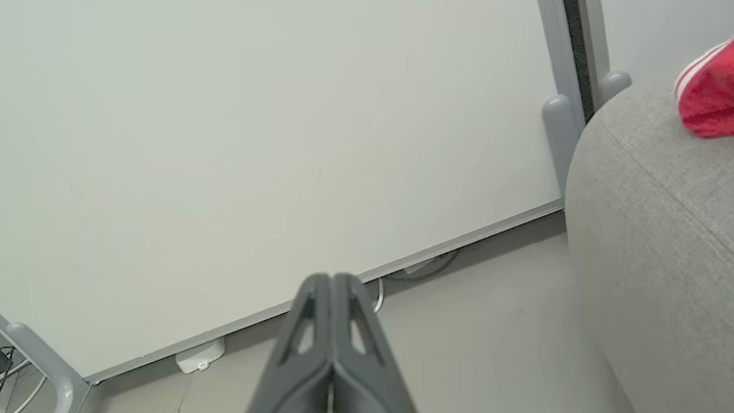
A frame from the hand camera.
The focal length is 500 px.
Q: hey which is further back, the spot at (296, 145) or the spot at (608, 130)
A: the spot at (296, 145)
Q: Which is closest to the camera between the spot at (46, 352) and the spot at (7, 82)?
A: the spot at (7, 82)
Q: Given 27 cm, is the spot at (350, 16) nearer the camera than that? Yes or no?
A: no
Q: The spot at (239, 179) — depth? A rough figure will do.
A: about 76 cm
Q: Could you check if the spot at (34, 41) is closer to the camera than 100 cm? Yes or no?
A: yes
